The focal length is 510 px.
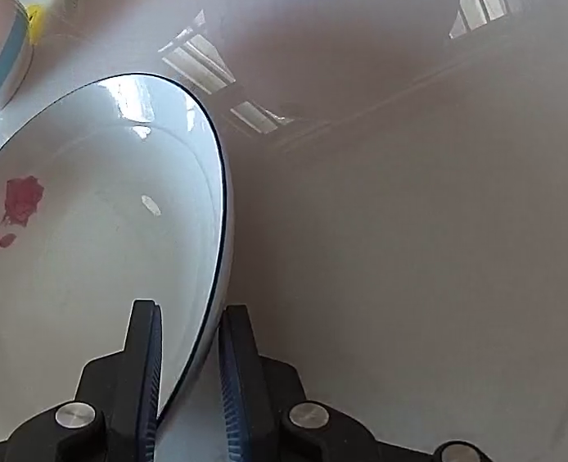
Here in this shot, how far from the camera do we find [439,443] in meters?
0.106

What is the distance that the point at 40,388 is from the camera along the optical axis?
0.523 ft

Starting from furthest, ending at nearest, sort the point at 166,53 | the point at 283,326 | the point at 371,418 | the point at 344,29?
1. the point at 166,53
2. the point at 344,29
3. the point at 283,326
4. the point at 371,418

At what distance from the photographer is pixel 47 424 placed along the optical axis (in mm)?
73

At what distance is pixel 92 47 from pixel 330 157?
17.7cm

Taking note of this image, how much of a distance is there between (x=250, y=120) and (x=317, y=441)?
0.117 meters

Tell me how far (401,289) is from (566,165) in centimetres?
5.2

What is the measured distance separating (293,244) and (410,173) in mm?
39

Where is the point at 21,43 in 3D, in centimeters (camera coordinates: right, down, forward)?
(-16.4, -12.0, 27.3)

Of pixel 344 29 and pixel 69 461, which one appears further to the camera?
pixel 344 29

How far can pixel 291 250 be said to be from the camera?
14.4 cm

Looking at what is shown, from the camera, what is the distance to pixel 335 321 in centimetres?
13.0

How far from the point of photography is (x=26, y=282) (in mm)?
186

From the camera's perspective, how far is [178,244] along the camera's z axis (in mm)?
153

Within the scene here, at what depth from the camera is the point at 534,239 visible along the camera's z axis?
0.357 ft

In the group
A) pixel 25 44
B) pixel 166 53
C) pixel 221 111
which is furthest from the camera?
pixel 25 44

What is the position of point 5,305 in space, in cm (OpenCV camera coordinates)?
(-11.3, 3.3, 18.4)

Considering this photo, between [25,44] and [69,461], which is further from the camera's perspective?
[25,44]

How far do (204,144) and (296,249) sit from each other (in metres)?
0.041

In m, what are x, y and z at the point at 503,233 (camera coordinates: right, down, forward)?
(0.053, 0.001, 0.113)

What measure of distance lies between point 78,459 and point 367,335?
0.249 feet

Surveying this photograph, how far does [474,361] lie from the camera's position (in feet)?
0.355
